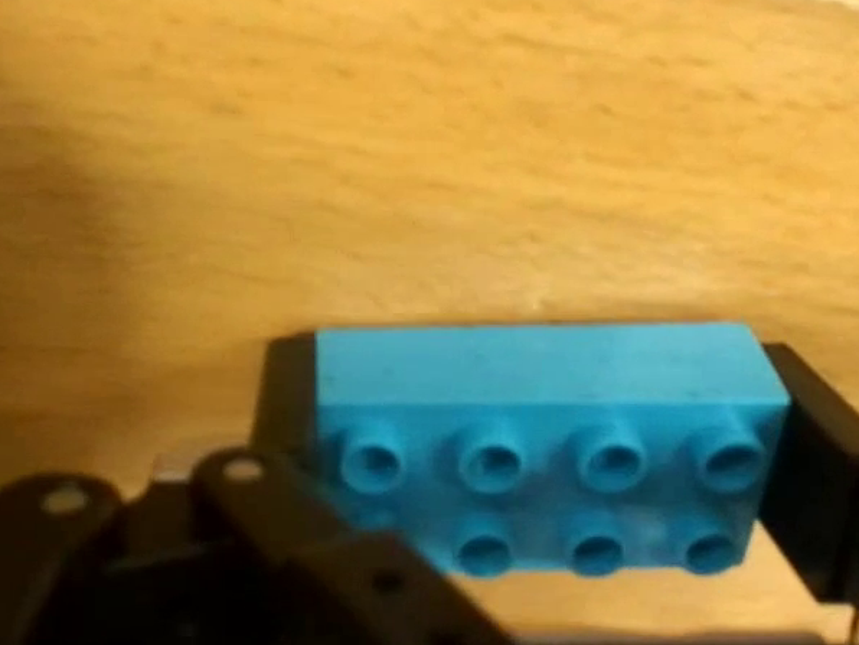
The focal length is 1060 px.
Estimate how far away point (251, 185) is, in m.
0.15
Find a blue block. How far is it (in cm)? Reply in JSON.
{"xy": [546, 449], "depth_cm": 14.4}
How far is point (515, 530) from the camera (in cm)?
15.0
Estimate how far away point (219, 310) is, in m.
0.16
